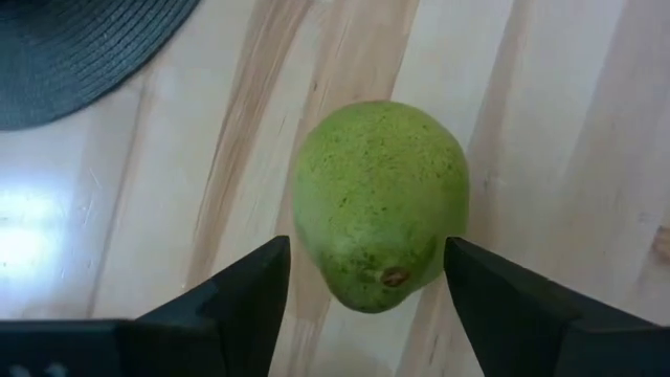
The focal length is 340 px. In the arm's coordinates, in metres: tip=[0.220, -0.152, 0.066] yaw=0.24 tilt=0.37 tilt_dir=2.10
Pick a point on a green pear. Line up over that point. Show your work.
Green pear: at (380, 204)
Going straight down, the gripper lands at: (369, 250)
Gap right in the image ≈ 0.004 m
Gap up in the image ≈ 0.016 m
Image right, in the arm's axes = (cos(yaw), sin(yaw)) = (cos(0.24), sin(0.24)) = (0.971, 0.238)
Image up, in the arm's axes = (-sin(yaw), cos(yaw)) = (-0.238, 0.971)
Move = gap right × image right + gap up × image up = 0.004 × (0.971, 0.238) + 0.016 × (-0.238, 0.971) = (0.000, 0.016) m
Target = tip + move = (0.220, -0.152) + (0.000, 0.016) = (0.220, -0.136) m
Length of the move = √(0.000² + 0.016²) = 0.016 m
Lined up before the move (within 0.02 m)? 0.016 < 0.02, so yes
